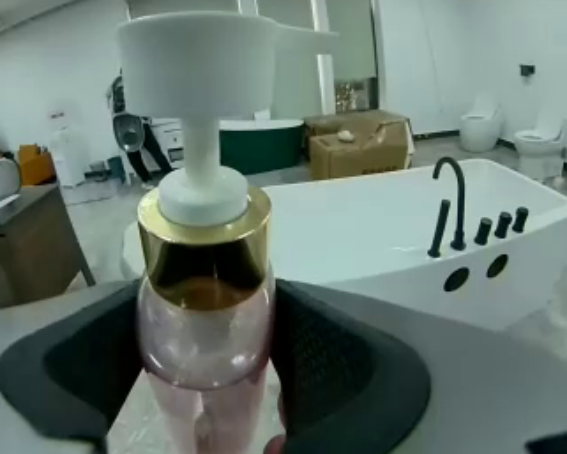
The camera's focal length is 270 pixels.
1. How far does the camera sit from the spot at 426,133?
That's 11.8 ft.
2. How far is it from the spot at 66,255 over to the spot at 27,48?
11.6 ft or so.
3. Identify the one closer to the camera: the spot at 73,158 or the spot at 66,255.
The spot at 66,255 is nearer.
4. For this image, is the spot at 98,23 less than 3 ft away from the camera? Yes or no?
no
